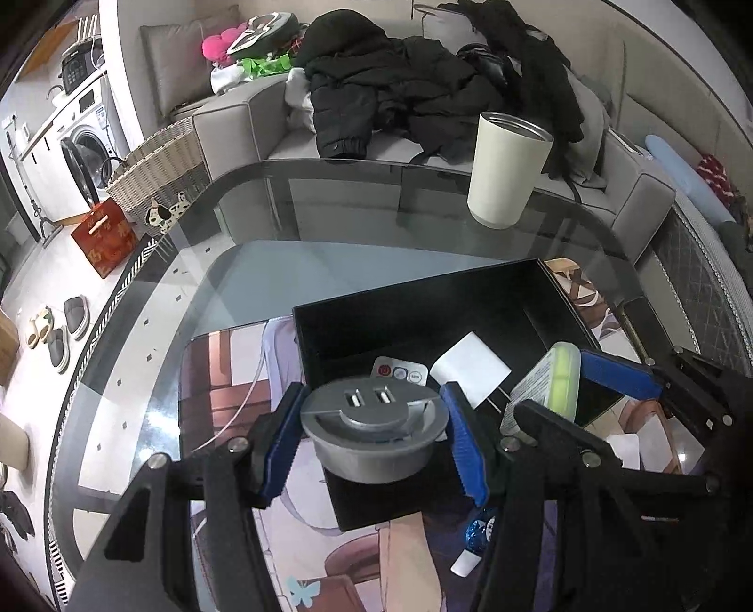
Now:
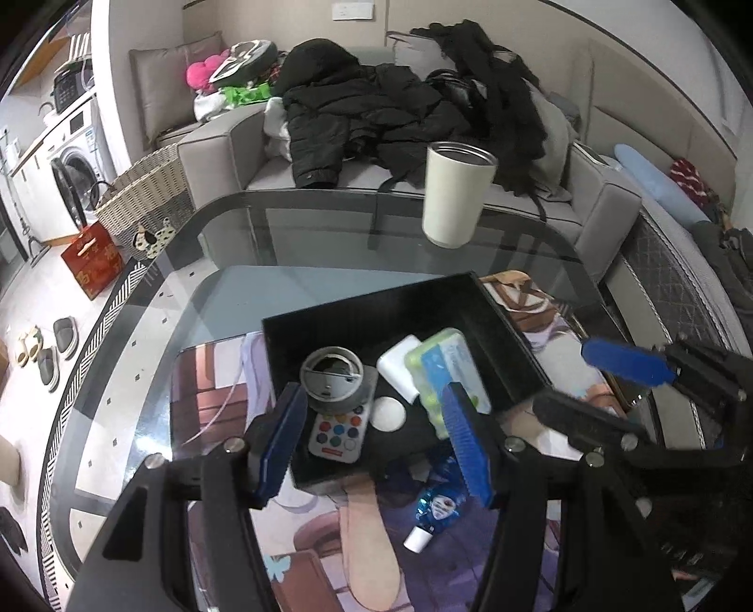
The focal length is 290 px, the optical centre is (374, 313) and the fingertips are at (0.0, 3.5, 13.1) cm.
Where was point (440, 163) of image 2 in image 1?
[493, 134]
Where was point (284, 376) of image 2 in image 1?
[316, 375]
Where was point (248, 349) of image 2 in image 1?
[271, 338]
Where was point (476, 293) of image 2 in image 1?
[543, 283]
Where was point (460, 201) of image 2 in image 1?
[513, 177]
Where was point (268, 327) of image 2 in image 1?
[300, 317]
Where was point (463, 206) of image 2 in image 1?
[515, 183]
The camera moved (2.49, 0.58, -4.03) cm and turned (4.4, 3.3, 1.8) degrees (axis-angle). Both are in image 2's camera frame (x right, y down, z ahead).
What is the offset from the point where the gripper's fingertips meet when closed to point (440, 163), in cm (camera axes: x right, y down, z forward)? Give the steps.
In image 1: (493, 134)
Lens distortion: too large to triangulate
Depth by eye: about 28.3 cm
Right of the camera: about 7.3 cm
Down from the camera: about -16.6 cm
Offset = (right, down, depth) - fingertips = (7.3, -16.6, 28.3) - (0.0, 3.5, 13.1) = (7.3, -20.1, 15.2) cm
Between the fingers? no
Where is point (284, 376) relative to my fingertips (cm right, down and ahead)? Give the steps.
In image 1: (316, 375)
Lens distortion: small
With the camera's turn undone = (316, 375) rotated by (-4.4, -3.3, -1.8) degrees = (299, 402)
Shift in y = 402 - 376 = 26 px
Pixels from centre = 402 - 313 = 89 px
Depth = (focal length * move down - pixels from centre * move ahead) / shift = (290 * 0.58 - 89 * (-4.03)) / 26 = (168.2 - (-358.67)) / 26 = 526.87 / 26 = 20.3 cm
Right of the camera: about -6.6 cm
Down from the camera: about 4.7 cm
Offset = (right, down, depth) - fingertips = (-6.6, 4.7, 20.3) - (0.0, 3.5, 13.1) = (-6.6, 1.2, 7.2) cm
Between the fingers? no
